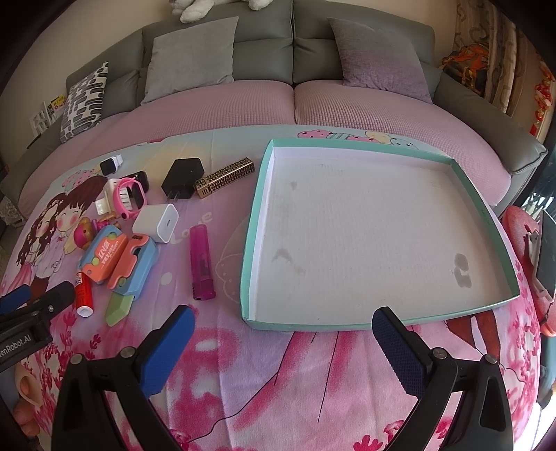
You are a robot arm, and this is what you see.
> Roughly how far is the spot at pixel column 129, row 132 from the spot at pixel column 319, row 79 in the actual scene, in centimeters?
75.4 cm
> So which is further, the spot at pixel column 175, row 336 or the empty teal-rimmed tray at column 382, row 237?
the empty teal-rimmed tray at column 382, row 237
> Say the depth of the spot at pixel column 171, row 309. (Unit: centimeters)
16.7 cm
